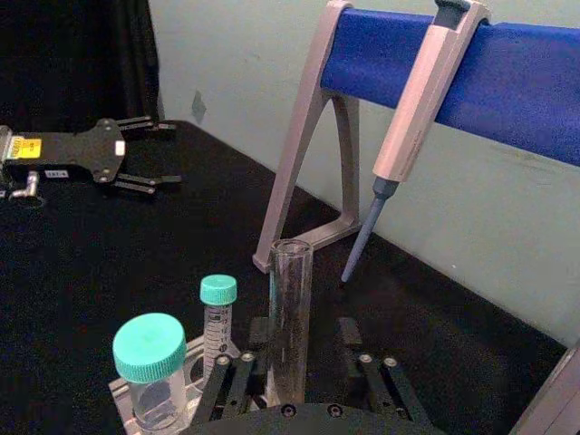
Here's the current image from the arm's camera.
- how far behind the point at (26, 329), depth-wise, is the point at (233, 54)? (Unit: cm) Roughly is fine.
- roughly 31 cm
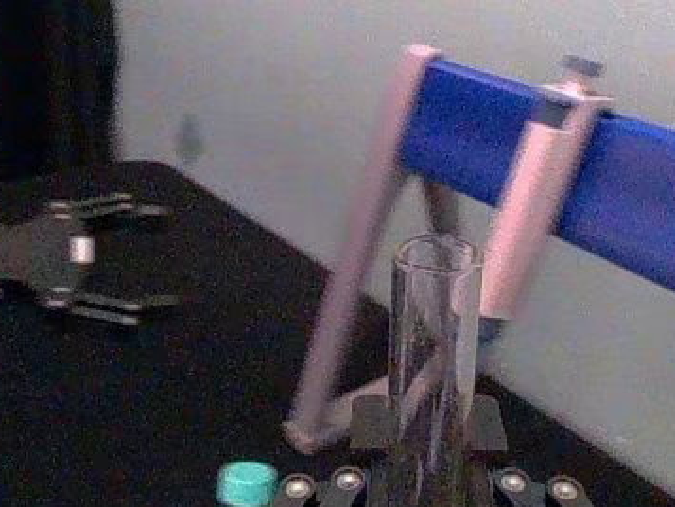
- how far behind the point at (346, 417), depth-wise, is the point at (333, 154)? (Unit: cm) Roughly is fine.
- roughly 17 cm
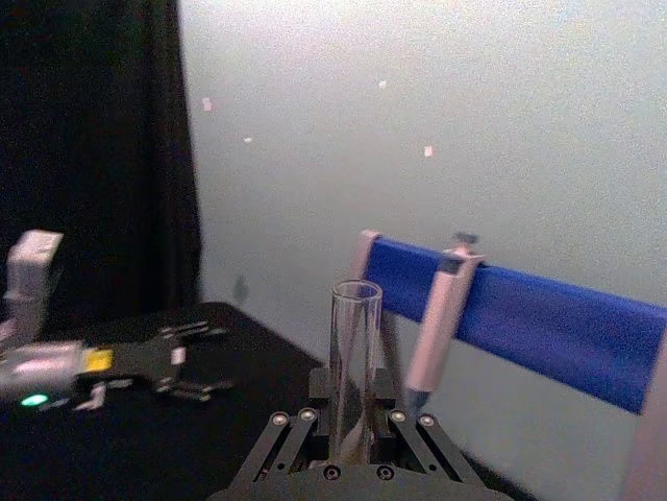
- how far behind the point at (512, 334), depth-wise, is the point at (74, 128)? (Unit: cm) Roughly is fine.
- roughly 52 cm
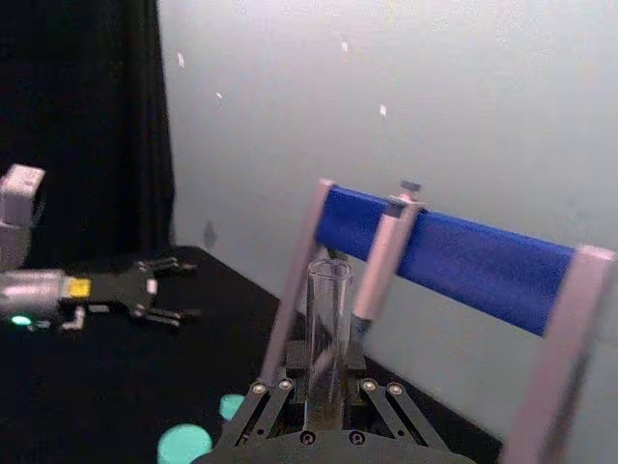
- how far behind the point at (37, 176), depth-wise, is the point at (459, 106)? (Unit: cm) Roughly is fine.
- roughly 9 cm
